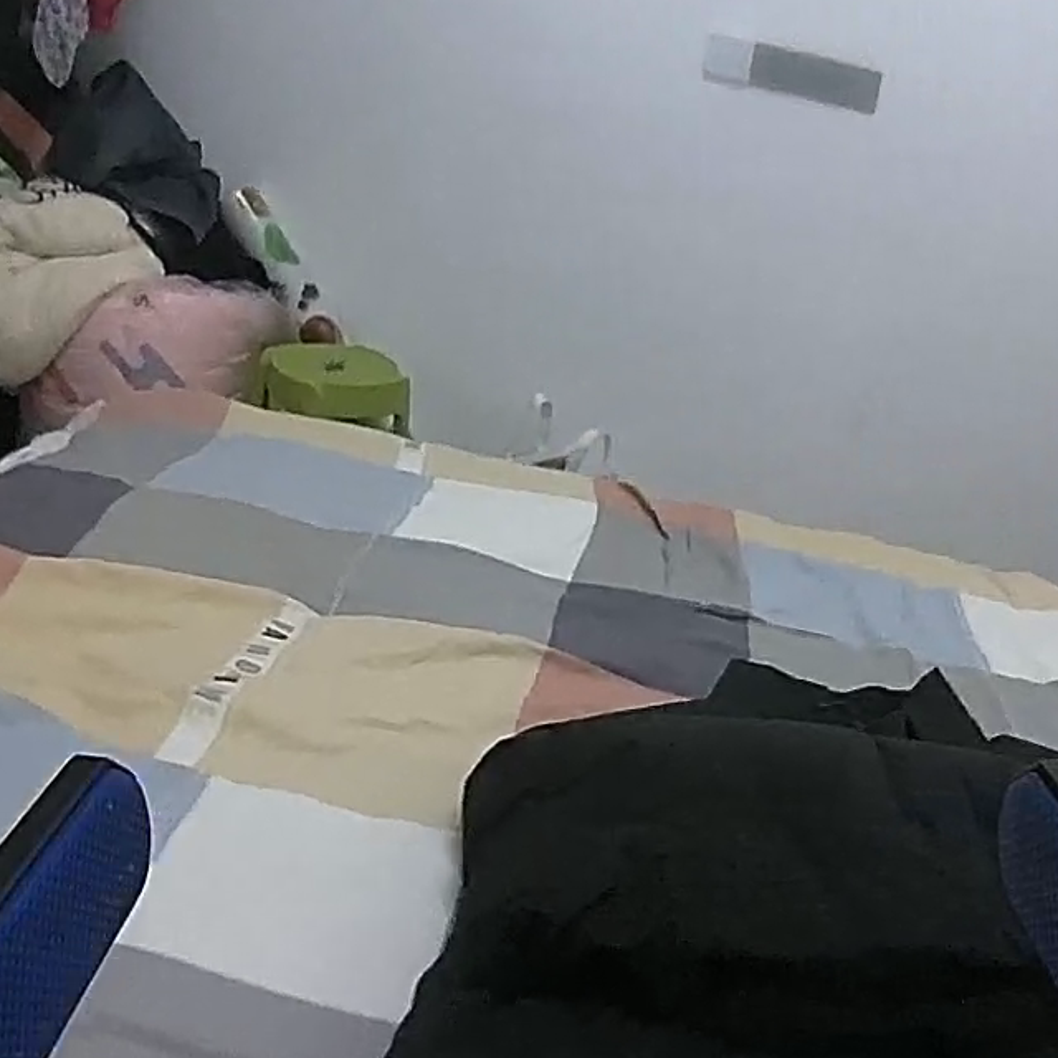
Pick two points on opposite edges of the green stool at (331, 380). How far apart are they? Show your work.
Physical size ≈ 28.5 cm
Opposite edges: (261, 367), (409, 396)
Size in pixels = sqrt((409 - 261)^2 + (396 - 367)^2) = 151 px
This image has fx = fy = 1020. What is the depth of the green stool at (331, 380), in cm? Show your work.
Depth = focal length * physical size / size in pixels = 1020 * 28.5 / 151 = 192.5 cm
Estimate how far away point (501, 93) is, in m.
1.92
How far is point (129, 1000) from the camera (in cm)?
44.6
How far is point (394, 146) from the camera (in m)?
1.98
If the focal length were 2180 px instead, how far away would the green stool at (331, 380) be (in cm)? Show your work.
Depth = focal length * physical size / size in pixels = 2180 * 28.5 / 151 = 411.5 cm
